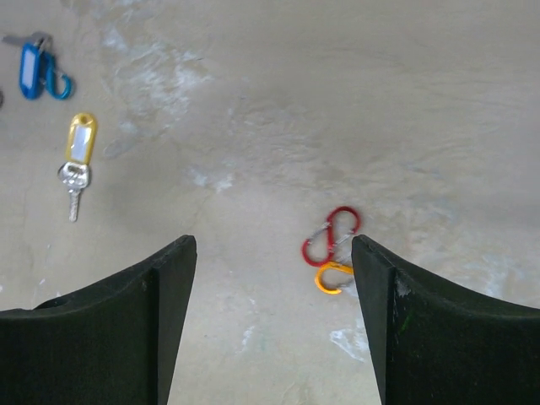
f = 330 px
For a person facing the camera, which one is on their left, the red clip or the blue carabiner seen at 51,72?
The red clip.
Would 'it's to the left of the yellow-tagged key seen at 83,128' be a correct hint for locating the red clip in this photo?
No.
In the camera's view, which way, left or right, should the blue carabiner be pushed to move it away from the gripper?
Left.
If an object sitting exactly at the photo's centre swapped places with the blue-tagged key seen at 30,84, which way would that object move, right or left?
Left.
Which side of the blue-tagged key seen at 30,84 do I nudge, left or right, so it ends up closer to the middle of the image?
Left.
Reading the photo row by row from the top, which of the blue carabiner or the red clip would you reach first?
The blue carabiner.
